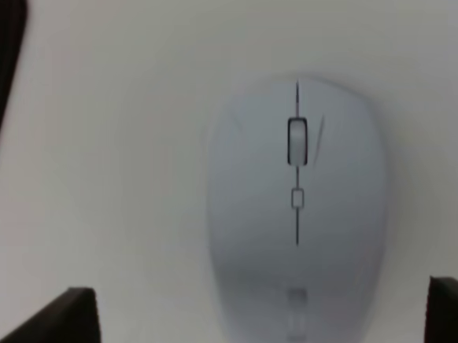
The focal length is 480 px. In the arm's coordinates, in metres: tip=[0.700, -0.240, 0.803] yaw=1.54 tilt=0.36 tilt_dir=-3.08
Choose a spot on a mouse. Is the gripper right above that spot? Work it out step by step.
Mouse: at (297, 231)
Going straight down, the gripper lands at: (255, 262)
Error right in the image ≈ 0.015 m
Error up in the image ≈ 0.011 m
Image right, in the arm's axes = (cos(yaw), sin(yaw)) = (cos(1.54), sin(1.54)) = (0.031, 1.000)
Image up, in the arm's axes = (-sin(yaw), cos(yaw)) = (-1.000, 0.031)
Move = error right · image right + error up · image up = 0.015 · (0.031, 1.000) + 0.011 · (-1.000, 0.031) = (-0.011, 0.015) m
New position = tip + move = (0.700, -0.240) + (-0.011, 0.015) = (0.689, -0.225) m
Length of the move = √((-0.011)² + 0.015²) = 0.019 m
Lined up (within 0.02 m)? 0.019 < 0.02, so yes
